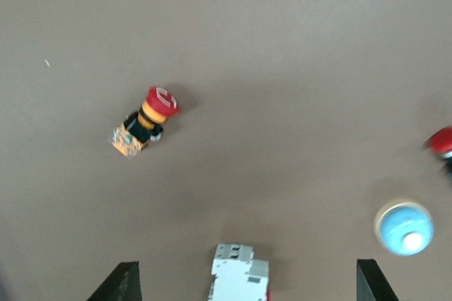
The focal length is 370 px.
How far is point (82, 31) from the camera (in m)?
0.397
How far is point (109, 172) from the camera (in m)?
0.434
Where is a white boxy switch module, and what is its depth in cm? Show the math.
Location: (238, 280)
Edge pixels: (213, 277), (268, 286)
Size in the image = sqrt((268 - 213)**2 + (286 - 277)**2) = 56 px
Physical size ~ 6.4 cm
Distance from the camera = focal length * physical size / size in the image = 370 * 6.4 / 56 = 42.3 cm
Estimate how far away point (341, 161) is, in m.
0.429
